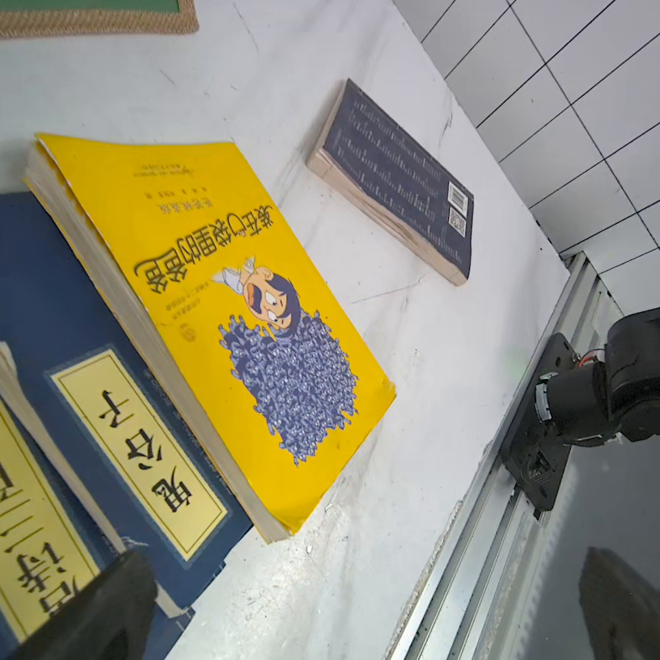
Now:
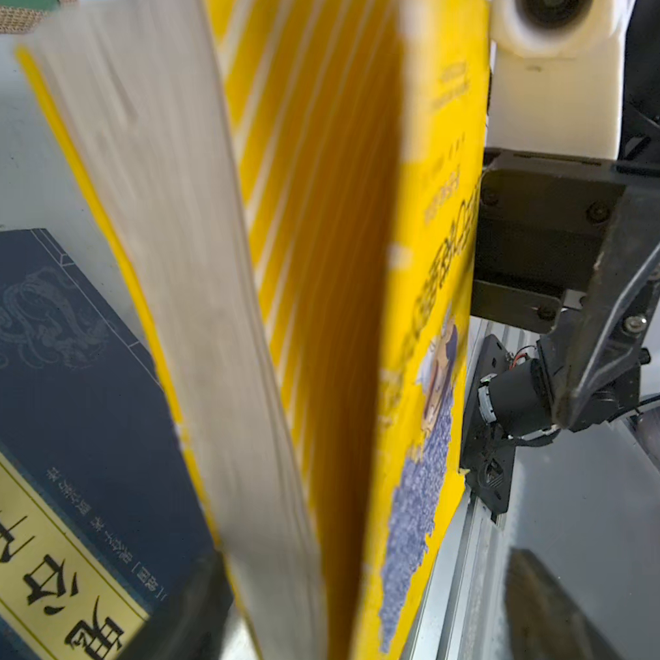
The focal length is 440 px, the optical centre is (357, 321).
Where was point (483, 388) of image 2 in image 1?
[541, 385]
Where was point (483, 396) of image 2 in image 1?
[540, 393]
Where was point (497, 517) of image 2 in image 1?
[540, 514]
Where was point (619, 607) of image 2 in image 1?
out of view
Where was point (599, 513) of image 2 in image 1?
out of view
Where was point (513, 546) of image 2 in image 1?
[555, 548]
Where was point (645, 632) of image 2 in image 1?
out of view
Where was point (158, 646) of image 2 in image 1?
on the gripper
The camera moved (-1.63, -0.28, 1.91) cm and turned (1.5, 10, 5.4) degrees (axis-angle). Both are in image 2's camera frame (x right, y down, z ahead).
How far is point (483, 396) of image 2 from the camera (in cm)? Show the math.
Match in image 1: (540, 393)
Lens distortion: small
With the camera's turn undone = (540, 393) rotated by (-1.5, -10, -5.4) degrees = (462, 387)
Parallax in x = 462 − 483 = -21 px
Pixels from centre = 462 − 357 = 105 px
Depth = (focal length × move right − pixels from centre × move ahead) ÷ parallax = (440 × (-1.63) − 105 × 1.91) ÷ (-21) = (-717.2 − 200.55) ÷ (-21) = -917.75 ÷ (-21) = 43.7 cm
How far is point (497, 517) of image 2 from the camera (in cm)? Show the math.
Match in image 1: (540, 514)
Lens distortion: small, but non-square pixels can throw off triangulation
Estimated depth ≈ 40.1 cm
